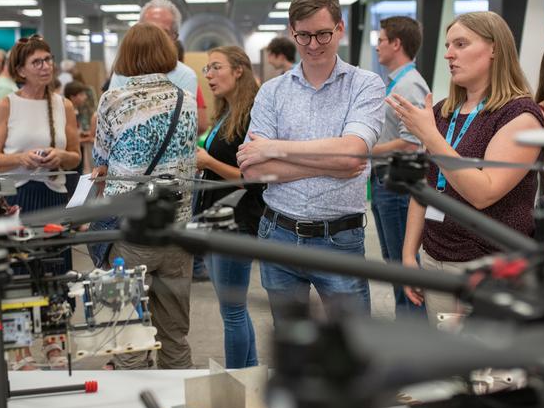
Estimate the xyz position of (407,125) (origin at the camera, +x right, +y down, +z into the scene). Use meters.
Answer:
(0.38, -0.22, 2.24)

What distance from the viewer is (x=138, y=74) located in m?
2.91

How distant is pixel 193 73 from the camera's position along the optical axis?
348 cm

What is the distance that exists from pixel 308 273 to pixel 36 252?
0.93 m

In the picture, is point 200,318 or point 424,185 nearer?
point 424,185

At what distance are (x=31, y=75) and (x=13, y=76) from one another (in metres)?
0.11

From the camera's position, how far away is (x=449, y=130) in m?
2.38

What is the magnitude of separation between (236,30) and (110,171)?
1121 centimetres

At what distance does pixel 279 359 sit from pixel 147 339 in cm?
141

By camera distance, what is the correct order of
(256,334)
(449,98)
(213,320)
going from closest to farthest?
1. (449,98)
2. (256,334)
3. (213,320)

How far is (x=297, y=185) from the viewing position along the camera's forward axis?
97.6 inches

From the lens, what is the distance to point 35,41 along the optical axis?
3.49 m

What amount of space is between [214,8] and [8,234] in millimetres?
13288

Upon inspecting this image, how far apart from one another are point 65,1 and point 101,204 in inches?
614

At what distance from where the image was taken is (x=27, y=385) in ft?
8.00

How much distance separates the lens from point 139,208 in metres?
1.33

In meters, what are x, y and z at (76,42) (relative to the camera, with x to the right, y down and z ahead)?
(-4.66, -3.85, 19.07)

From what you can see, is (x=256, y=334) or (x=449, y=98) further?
(x=256, y=334)

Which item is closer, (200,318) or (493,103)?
(493,103)

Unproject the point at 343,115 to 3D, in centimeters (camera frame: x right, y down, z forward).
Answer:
(22, -28, 250)

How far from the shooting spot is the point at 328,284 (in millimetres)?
2470

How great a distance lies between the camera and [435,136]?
2156mm

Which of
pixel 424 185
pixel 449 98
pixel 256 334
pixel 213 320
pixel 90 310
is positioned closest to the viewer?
pixel 424 185
